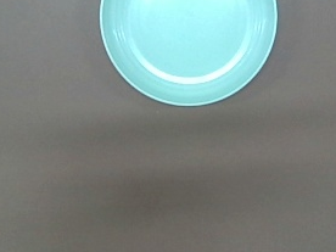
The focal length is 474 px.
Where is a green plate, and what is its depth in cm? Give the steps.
Pixel: (188, 16)
Opposite edges: (99, 16), (278, 16)
Span in the image = 278 - 99 = 179 px
Physical span ~ 20.0 cm
Depth = focal length * physical span / span in the image = 474 * 20.0 / 179 = 53.0 cm
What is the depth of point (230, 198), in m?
0.586
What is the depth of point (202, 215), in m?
0.588
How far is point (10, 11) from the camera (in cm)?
54.8
